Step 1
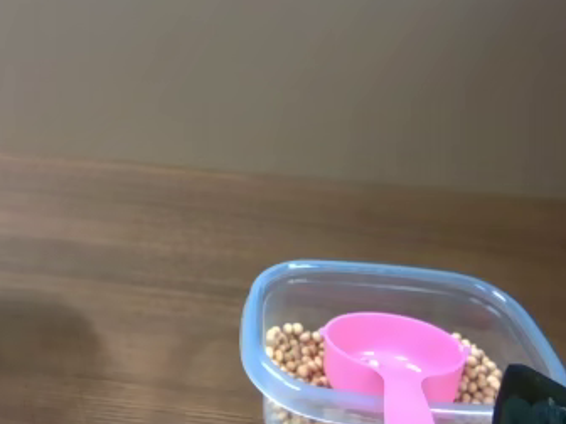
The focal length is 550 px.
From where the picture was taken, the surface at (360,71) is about 58.8 centimetres away.
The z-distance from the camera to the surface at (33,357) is 34.2 centimetres.
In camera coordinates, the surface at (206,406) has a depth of 32.8 centimetres.
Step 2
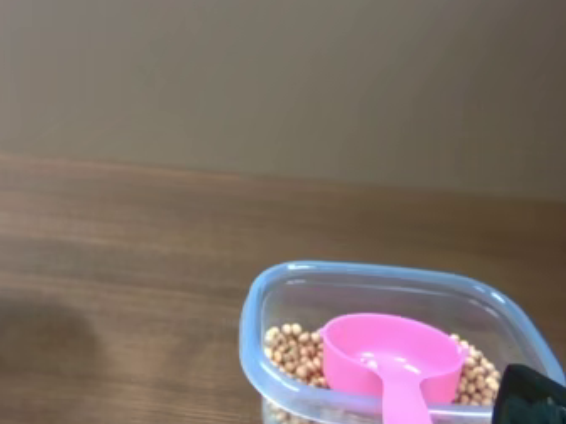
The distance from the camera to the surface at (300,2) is 55.2 centimetres.
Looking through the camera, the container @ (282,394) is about 25.4 centimetres away.
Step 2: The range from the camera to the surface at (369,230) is 54.7 centimetres.
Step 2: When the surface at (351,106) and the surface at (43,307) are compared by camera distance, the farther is the surface at (351,106).
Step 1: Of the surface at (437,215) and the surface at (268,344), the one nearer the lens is the surface at (268,344).
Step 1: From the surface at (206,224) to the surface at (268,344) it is 21.8 centimetres.
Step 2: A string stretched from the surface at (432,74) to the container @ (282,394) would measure 44.0 centimetres.
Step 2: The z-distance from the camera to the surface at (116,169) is 60.8 centimetres.
